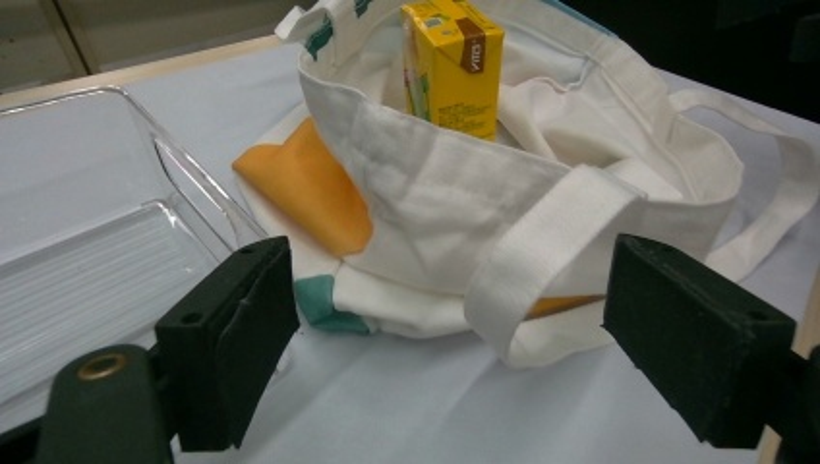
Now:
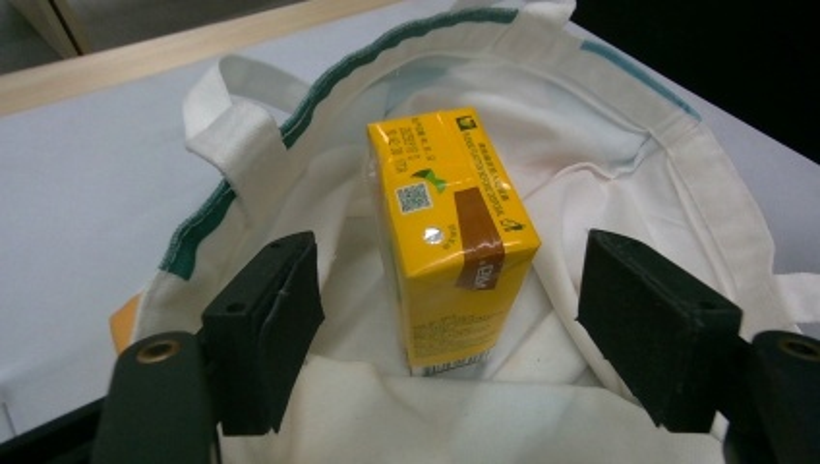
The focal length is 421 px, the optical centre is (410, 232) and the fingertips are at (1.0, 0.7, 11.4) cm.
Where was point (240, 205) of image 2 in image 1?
[334, 41]
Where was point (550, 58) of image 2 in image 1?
[509, 7]
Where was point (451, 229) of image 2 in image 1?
[455, 30]
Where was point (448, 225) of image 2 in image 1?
[453, 29]
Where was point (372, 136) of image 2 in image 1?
[405, 11]
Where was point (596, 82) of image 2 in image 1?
[543, 22]
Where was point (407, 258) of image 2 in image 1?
[432, 39]
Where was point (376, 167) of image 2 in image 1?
[408, 21]
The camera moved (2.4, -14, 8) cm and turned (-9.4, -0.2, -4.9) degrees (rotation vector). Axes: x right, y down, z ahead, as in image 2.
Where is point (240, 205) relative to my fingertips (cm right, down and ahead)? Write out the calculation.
In image 1: (334, 41)
Lens distortion: small
With the camera's turn undone = (334, 41) rotated by (9.4, 0.2, 4.9) degrees = (350, -56)
Parallax in y = -56 - 205 = -261 px
Pixels from centre = -56 - 232 = -288 px
Depth = (focal length * move down - pixels from centre * move ahead) / parallax = (421 * (-14) - (-288) * 8) / (-261) = (-5894 - (-2304)) / (-261) = -3590 / (-261) = 13.8 cm
Right of the camera = (x - centre x) * depth / focal length = (240 - 410) * 13.8 / 421 = -5.6 cm
Down from the camera = (y - centre y) * depth / focal length = (205 - 232) * 13.8 / 421 = -0.9 cm
Offset = (right, down, depth) - fingertips = (-5.6, -0.9, 13.8) - (1.0, 0.7, 11.4) = (-6.6, -1.6, 2.4) cm
Between the fingers? no
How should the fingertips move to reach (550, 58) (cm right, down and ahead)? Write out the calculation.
In image 1: (509, 7)
Lens distortion: small
With the camera's turn undone = (509, 7) rotated by (9.4, 0.2, 4.9) degrees = (546, -81)
Parallax in y = -81 - 58 = -139 px
Pixels from centre = -81 - 232 = -313 px
Depth = (focal length * move down - pixels from centre * move ahead) / parallax = (421 * (-14) - (-313) * 8) / (-139) = (-5894 - (-2504)) / (-139) = -3390 / (-139) = 24.4 cm
Right of the camera = (x - centre x) * depth / focal length = (550 - 410) * 24.4 / 421 = 8.1 cm
Down from the camera = (y - centre y) * depth / focal length = (58 - 232) * 24.4 / 421 = -10.1 cm
Offset = (right, down, depth) - fingertips = (8.1, -10.1, 24.4) - (1.0, 0.7, 11.4) = (7.1, -10.8, 13.0) cm
Between the fingers? no
